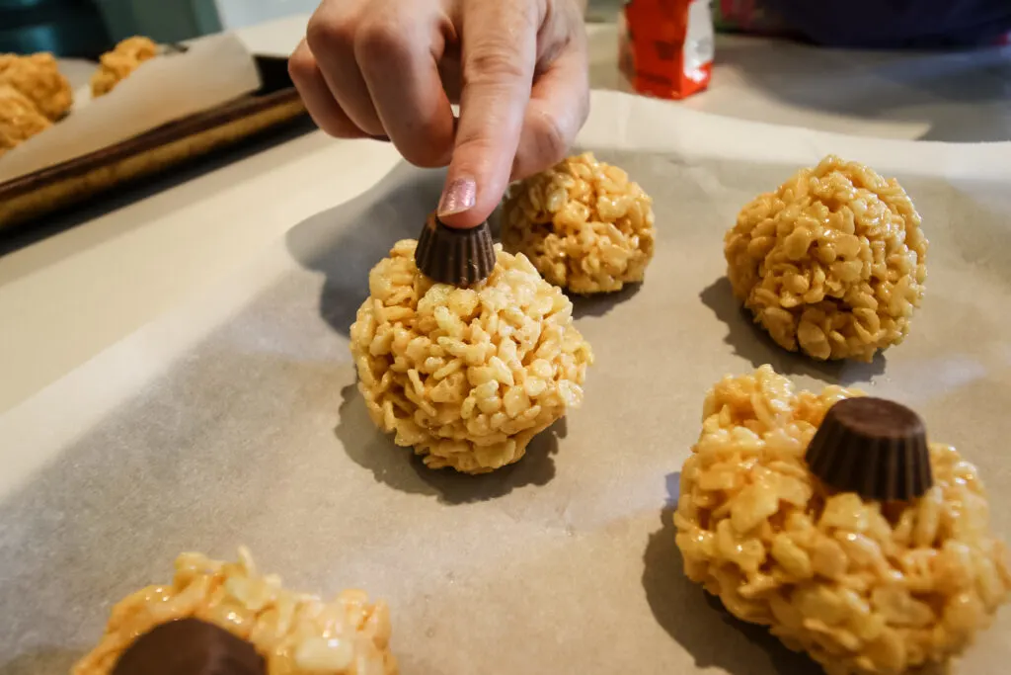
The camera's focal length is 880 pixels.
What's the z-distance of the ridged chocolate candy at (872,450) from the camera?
The ridged chocolate candy at (872,450) appears at a camera distance of 7.2 inches.

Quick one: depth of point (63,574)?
Relative to the camera, point (63,574) sits at a depth of 8.4 inches.

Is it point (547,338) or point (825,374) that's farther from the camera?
Of point (547,338) and point (825,374), the more distant from the viewpoint is point (825,374).

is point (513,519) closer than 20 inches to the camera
yes

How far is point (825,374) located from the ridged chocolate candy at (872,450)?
The segment joining point (825,374) and the ridged chocolate candy at (872,450) has a length of 3.6 inches.

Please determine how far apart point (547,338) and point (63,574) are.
Taking depth into account, point (547,338) and point (63,574) are 5.2 inches apart.

